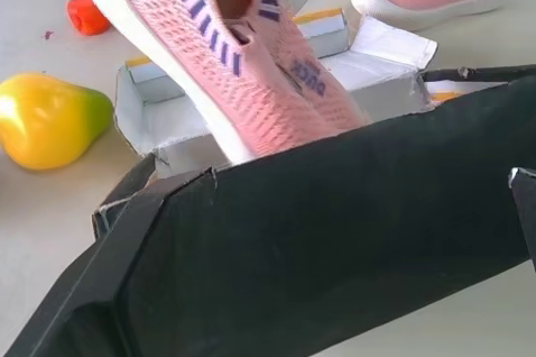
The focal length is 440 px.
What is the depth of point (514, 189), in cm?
10.8
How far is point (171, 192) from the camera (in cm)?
7.9
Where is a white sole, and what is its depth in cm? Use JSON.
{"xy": [155, 47], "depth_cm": 20.0}
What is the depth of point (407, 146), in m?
0.158
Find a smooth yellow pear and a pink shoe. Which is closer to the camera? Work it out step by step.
Smooth yellow pear: at (48, 118), depth ≈ 28.2 cm
Pink shoe: at (416, 0), depth ≈ 37.0 cm
Depths: 28.2 < 37.0
Closer: smooth yellow pear
